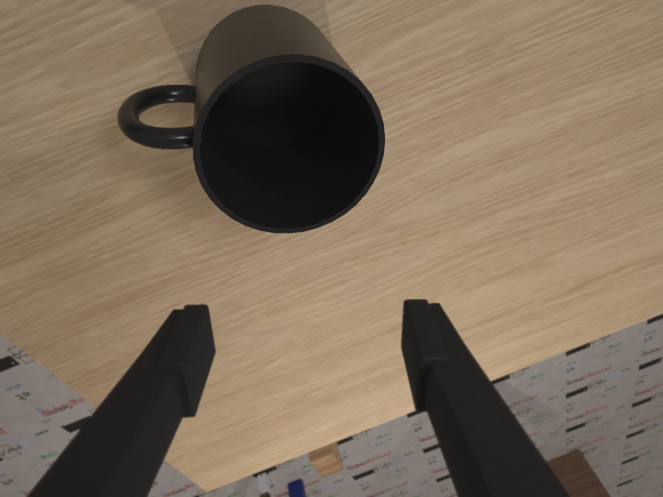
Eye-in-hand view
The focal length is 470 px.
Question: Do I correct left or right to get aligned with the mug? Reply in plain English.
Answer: Looks like left.

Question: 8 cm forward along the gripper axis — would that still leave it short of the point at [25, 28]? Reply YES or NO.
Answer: YES

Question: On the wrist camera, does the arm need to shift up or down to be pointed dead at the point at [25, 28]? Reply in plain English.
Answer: Should be up.

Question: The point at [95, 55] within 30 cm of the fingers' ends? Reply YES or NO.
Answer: YES

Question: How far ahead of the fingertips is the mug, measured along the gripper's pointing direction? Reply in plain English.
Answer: Roughly 22.0 cm.

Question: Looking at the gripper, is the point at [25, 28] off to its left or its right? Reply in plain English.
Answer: From what I can see, left.

